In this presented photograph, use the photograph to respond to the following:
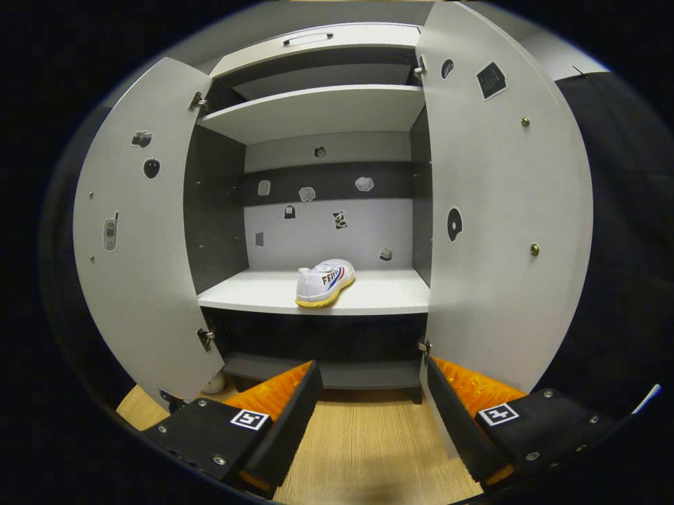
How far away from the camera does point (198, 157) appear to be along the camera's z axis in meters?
0.387

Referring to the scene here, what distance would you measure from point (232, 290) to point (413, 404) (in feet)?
1.780

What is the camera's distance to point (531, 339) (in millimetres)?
93

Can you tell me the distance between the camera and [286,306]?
1.246ft

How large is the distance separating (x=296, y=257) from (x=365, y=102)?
1.640ft

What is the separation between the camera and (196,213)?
16.42 inches

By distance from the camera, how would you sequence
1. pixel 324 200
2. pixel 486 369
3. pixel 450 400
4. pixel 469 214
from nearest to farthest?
1. pixel 450 400
2. pixel 486 369
3. pixel 469 214
4. pixel 324 200

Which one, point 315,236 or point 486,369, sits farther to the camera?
point 315,236

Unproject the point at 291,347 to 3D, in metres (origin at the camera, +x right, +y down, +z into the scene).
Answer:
(-0.128, 0.283, 0.537)

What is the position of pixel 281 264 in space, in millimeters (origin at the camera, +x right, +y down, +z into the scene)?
(-170, 41, 664)

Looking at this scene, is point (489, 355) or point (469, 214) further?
point (469, 214)

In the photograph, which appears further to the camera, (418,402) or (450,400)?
(418,402)

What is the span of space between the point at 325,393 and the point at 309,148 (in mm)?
778

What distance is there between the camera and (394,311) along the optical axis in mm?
355

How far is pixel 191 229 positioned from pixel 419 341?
527mm

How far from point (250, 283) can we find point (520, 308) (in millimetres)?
529

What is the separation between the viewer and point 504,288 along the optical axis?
0.439ft

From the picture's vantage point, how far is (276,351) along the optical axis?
1.701 ft

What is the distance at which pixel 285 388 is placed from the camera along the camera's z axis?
10.7 centimetres

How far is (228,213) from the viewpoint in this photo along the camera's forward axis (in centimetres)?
55.8

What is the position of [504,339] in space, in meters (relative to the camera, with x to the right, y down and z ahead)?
(0.129, 0.078, 0.126)

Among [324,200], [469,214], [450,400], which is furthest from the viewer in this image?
[324,200]

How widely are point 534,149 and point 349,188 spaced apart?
534 millimetres
